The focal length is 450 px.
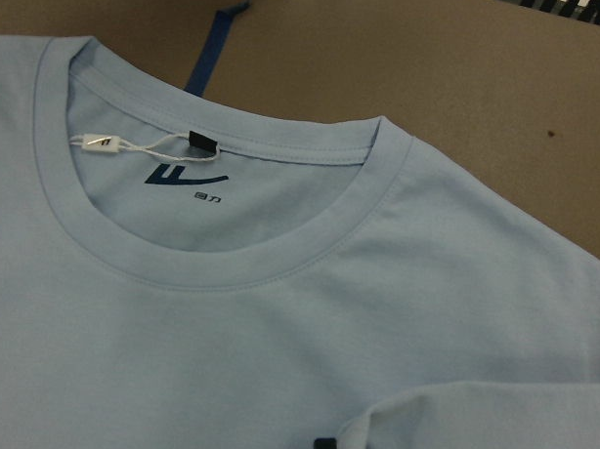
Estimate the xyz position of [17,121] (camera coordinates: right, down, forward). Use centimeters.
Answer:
(-14.3, -5.2, 22.7)

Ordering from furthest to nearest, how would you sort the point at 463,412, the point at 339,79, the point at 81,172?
the point at 339,79, the point at 81,172, the point at 463,412

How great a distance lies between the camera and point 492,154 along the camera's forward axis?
0.234 metres

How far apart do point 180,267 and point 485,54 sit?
20.1 centimetres

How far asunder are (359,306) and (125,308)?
10.5 centimetres

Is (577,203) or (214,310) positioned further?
(577,203)

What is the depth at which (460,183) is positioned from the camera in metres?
0.226

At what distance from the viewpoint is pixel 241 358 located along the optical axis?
19.7 cm

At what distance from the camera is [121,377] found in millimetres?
193

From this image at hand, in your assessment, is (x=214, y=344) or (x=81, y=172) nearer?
(x=214, y=344)

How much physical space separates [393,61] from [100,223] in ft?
0.571

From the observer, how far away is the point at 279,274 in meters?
0.209

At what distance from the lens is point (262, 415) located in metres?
0.190

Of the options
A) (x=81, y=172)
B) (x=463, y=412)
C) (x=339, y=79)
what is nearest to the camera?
(x=463, y=412)

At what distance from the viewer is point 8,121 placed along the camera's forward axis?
0.227 meters

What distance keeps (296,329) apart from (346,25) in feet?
0.555

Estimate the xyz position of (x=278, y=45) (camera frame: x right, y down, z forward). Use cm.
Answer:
(-1.2, -9.9, 24.8)

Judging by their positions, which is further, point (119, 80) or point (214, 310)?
point (119, 80)

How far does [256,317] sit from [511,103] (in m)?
0.176

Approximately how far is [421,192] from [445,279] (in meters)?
0.044

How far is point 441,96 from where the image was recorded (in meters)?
0.243

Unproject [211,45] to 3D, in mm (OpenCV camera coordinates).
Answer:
(-48, -98, 246)

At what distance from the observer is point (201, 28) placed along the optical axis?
24.9 cm
